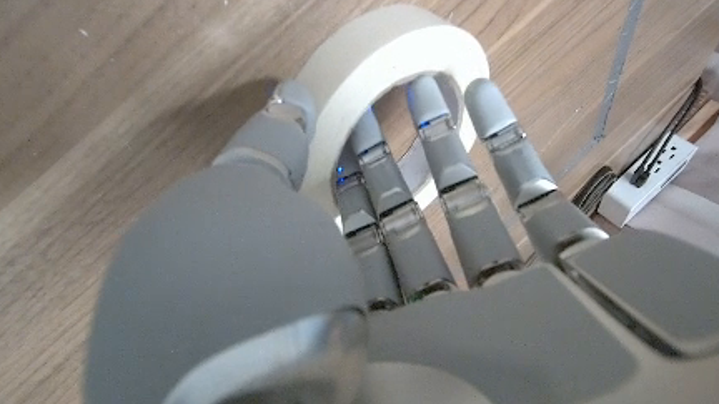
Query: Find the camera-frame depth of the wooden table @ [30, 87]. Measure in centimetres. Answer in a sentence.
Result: In camera coordinates, the wooden table @ [30, 87] has a depth of 10.1 cm.
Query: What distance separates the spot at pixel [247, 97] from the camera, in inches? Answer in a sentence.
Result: The camera is separated from the spot at pixel [247, 97] by 5.4 in.
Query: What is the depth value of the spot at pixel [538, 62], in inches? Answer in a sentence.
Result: The camera sees the spot at pixel [538, 62] at a depth of 9.1 in.
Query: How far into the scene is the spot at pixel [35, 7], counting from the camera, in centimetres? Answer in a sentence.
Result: The range from the camera to the spot at pixel [35, 7] is 9.2 cm.
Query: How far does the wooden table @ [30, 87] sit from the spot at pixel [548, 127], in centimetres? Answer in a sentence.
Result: The actual distance between the spot at pixel [548, 127] and the wooden table @ [30, 87] is close to 30.6 cm.
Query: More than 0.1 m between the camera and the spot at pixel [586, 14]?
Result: Yes.
